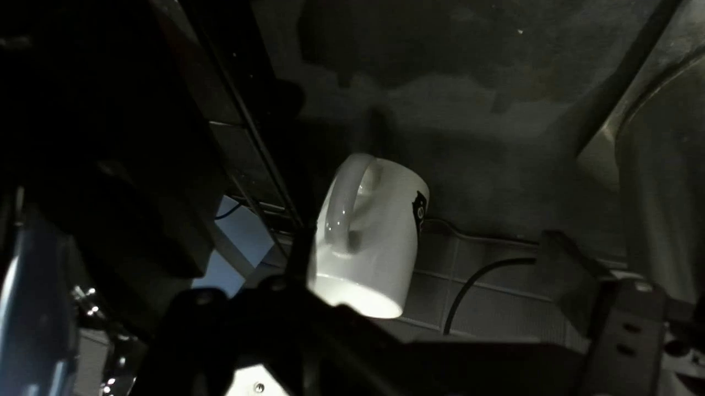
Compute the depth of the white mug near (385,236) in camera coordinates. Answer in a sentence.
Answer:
Seen from the camera, the white mug near (385,236) lies at a depth of 28.4 cm.
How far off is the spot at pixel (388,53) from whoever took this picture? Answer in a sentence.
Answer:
The spot at pixel (388,53) sits 23.8 cm from the camera.
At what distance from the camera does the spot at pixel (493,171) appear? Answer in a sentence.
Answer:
The range from the camera to the spot at pixel (493,171) is 29.4 cm.
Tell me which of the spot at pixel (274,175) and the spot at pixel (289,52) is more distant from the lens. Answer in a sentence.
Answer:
Of the spot at pixel (274,175) and the spot at pixel (289,52), the one with the larger depth is the spot at pixel (274,175).
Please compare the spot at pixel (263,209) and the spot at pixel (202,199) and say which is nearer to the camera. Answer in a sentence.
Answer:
When the spot at pixel (263,209) and the spot at pixel (202,199) are compared by distance to the camera, the closer is the spot at pixel (202,199).
